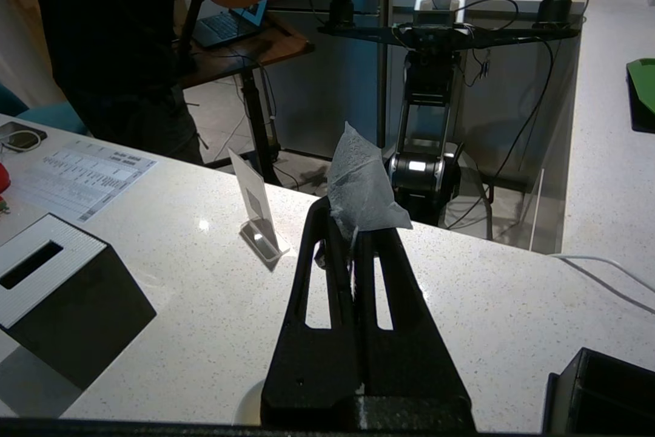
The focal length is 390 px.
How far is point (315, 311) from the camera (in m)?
0.548
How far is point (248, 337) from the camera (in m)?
0.538
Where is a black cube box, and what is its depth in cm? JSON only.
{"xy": [53, 287], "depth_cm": 43.1}
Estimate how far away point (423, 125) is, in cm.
135.0
